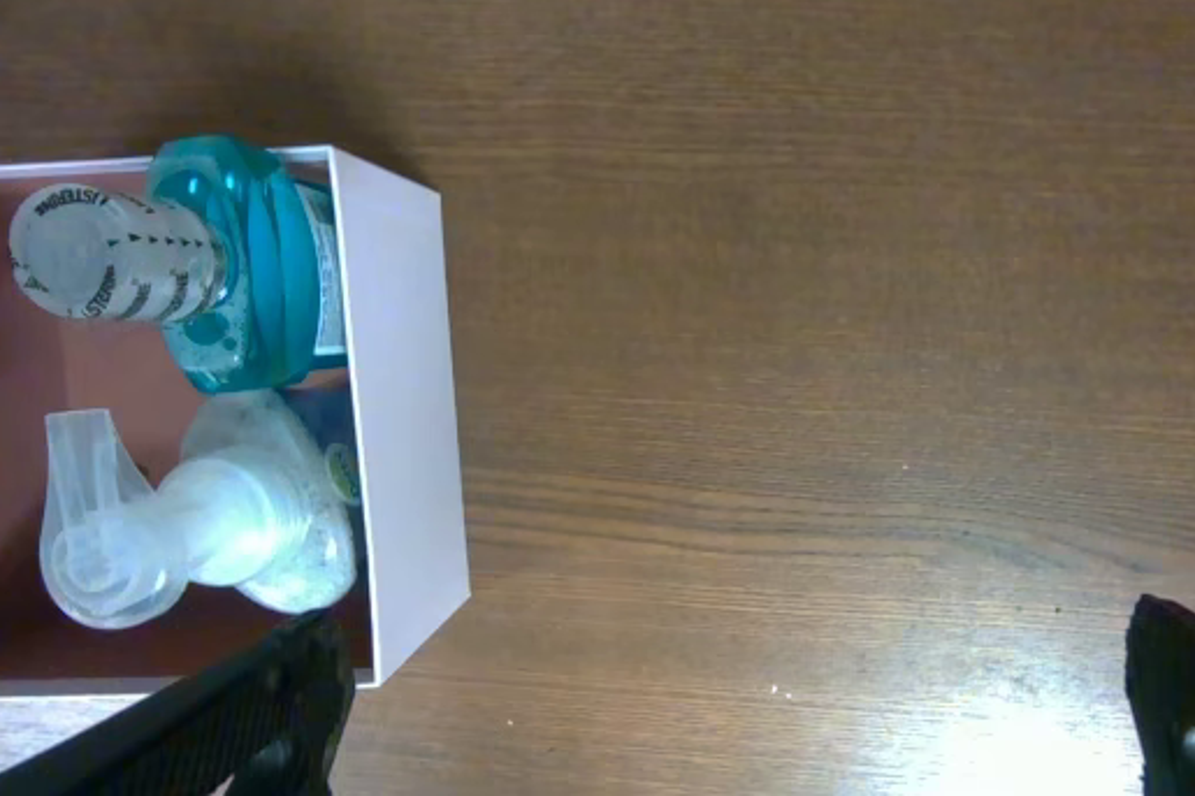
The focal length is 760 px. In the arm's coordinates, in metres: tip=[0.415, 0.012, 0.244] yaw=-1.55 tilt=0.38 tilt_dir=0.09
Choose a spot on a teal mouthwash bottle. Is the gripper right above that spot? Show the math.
Teal mouthwash bottle: at (203, 261)
Where the gripper would land: (728, 426)
Gap right in the image ~ -0.140 m
Gap up in the image ~ 0.059 m
Image right, in the arm's axes = (cos(yaw), sin(yaw)) = (cos(-1.55), sin(-1.55)) = (0.021, -1.000)
Image up, in the arm's axes = (-sin(yaw), cos(yaw)) = (1.000, 0.021)
Move = gap right * image right + gap up * image up = -0.140 * (0.021, -1.000) + 0.059 * (1.000, 0.021) = (0.056, 0.141) m
Goal = tip + move = (0.415, 0.012) + (0.056, 0.141) = (0.471, 0.153) m
Length of the move = sqrt(0.056**2 + 0.141**2) = 0.152 m
Lined up (within 0.02 m)? 0.152 >= 0.02, so no
